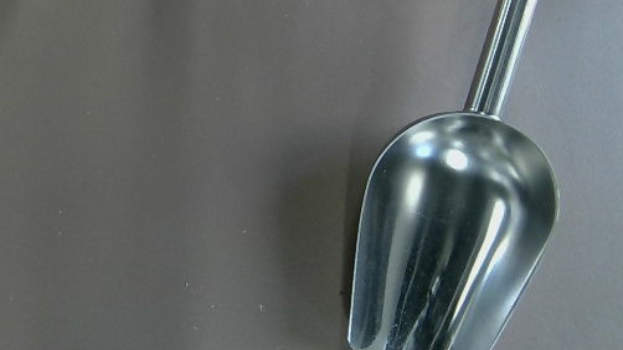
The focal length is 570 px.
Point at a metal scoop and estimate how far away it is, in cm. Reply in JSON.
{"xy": [457, 258], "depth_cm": 30.4}
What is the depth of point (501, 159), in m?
0.300
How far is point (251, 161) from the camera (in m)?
0.332
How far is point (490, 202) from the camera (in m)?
0.303
